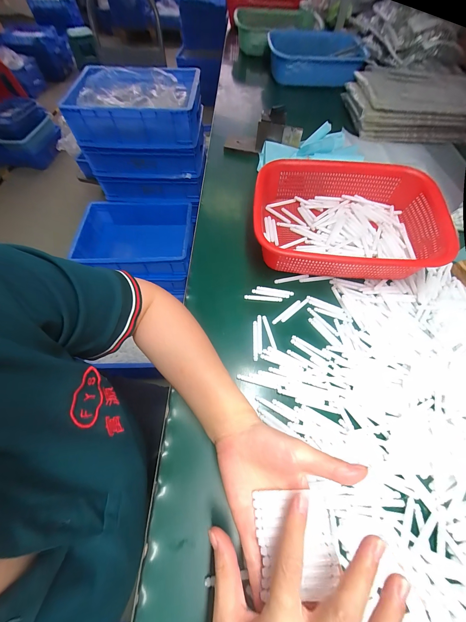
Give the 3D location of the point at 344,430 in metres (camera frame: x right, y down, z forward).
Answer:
(0.133, 0.144, 0.286)

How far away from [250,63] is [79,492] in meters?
1.082

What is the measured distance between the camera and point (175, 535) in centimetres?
24.3

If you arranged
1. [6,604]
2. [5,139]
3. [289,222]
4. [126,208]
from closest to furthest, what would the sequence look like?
[6,604] < [289,222] < [126,208] < [5,139]

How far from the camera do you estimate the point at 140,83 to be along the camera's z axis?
32.38 inches

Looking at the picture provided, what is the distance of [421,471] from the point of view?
269 millimetres

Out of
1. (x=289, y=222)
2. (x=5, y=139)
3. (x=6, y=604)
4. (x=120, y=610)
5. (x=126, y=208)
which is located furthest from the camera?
(x=5, y=139)

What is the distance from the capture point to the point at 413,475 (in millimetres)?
267

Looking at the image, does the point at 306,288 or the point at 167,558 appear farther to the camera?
the point at 306,288

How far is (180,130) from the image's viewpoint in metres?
0.757

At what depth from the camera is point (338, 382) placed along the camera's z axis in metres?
0.311

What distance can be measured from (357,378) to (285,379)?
0.095 metres

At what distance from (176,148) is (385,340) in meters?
0.853

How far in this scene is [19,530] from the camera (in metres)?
0.141

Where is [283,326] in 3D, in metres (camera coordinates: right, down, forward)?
(0.074, 0.023, 0.353)

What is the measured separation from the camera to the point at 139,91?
836 millimetres

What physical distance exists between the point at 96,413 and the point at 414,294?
452 mm

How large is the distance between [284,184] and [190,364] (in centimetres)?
36.3

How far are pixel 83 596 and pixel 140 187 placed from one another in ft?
3.453

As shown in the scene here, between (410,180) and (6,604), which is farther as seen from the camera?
(410,180)

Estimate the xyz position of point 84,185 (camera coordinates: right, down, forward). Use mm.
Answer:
(-916, -774, 1468)

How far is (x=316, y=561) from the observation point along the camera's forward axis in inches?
7.36
